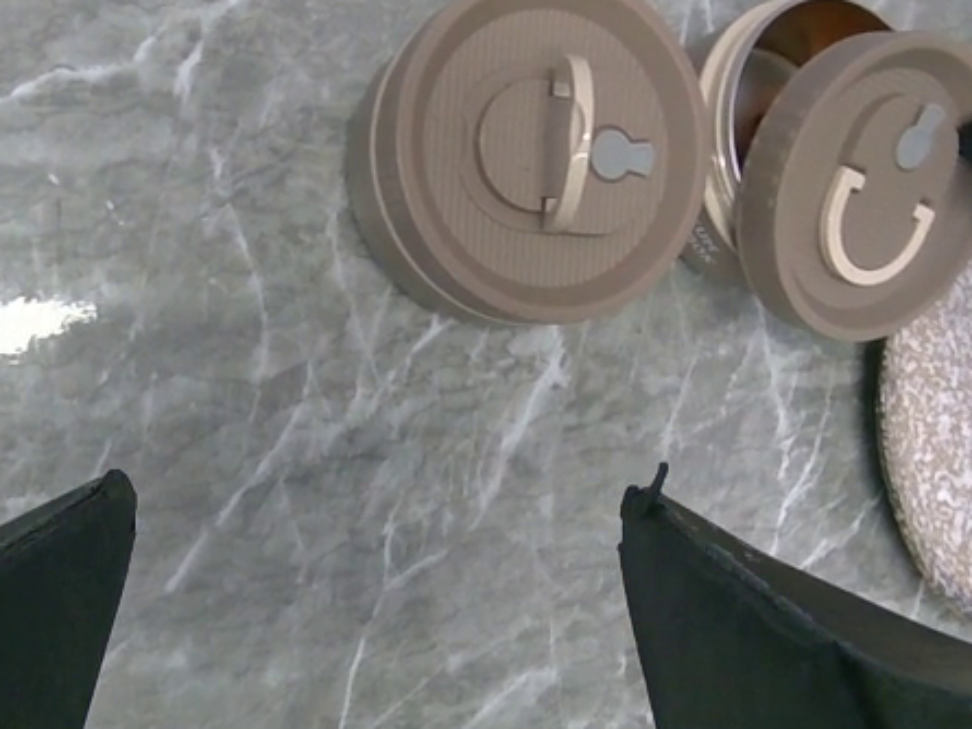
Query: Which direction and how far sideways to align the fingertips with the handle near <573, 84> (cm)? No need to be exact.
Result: right: 6 centimetres
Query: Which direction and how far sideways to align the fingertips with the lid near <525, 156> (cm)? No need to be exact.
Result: right: 4 centimetres
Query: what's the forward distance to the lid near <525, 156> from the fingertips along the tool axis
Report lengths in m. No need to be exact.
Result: 0.16 metres
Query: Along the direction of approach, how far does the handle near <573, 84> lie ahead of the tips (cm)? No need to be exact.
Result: 17 centimetres
